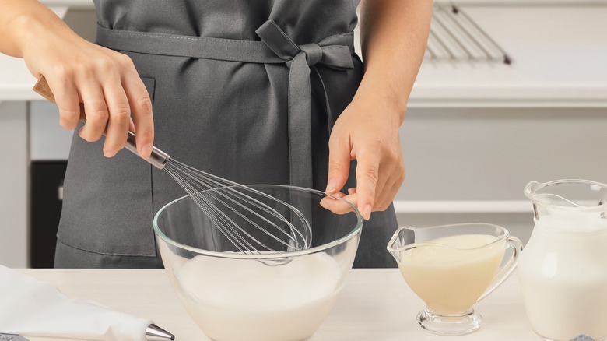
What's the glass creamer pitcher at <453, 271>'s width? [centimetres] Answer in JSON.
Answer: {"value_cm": 10.2}
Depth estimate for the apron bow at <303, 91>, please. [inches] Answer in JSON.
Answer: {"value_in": 49.8}
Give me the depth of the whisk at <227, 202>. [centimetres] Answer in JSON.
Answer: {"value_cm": 113.2}
